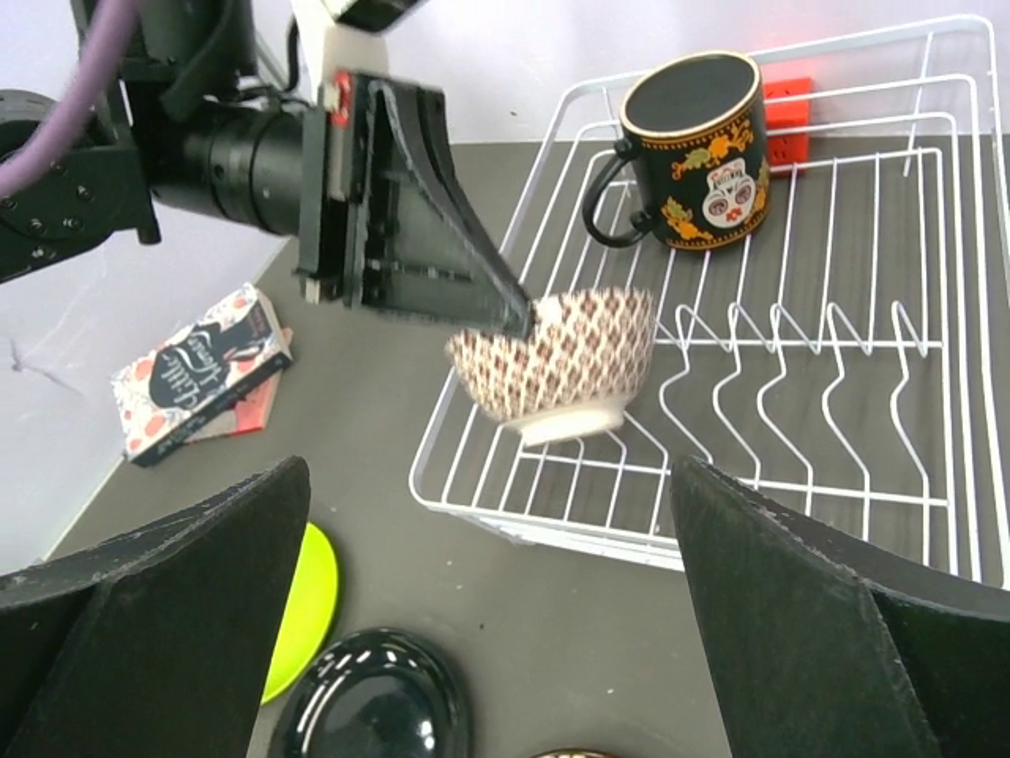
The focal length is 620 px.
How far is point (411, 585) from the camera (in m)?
0.465
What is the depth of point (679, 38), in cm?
54.9
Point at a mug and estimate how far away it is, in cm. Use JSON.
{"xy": [692, 142], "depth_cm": 42.8}
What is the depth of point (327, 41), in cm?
24.3
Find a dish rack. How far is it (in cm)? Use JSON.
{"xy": [829, 367], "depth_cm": 43.0}
